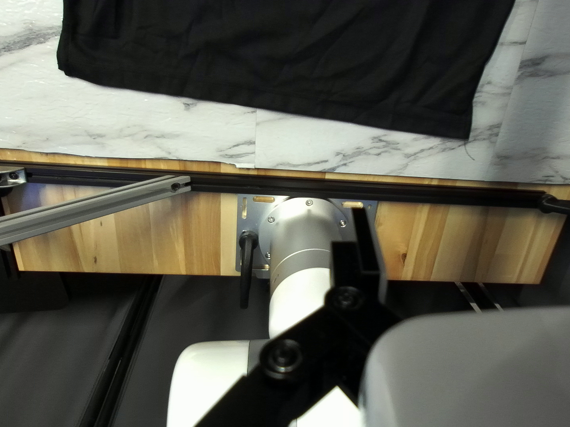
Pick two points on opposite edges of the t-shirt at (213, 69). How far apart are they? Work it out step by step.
True size ~ 47.1 cm
Opposite edges: (60, 69), (483, 69)
Size in pixels = 483 - 60 = 423 px
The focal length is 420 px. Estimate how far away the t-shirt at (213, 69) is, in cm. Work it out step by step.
Distance from the camera = focal length * true size / size in pixels = 420 * 47.1 / 423 = 46.8 cm
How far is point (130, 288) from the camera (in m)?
1.06
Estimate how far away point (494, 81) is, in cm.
50.1
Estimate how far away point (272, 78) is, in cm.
47.4
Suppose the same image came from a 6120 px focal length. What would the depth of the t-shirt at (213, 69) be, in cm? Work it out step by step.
Distance from the camera = focal length * true size / size in pixels = 6120 * 47.1 / 423 = 681.4 cm
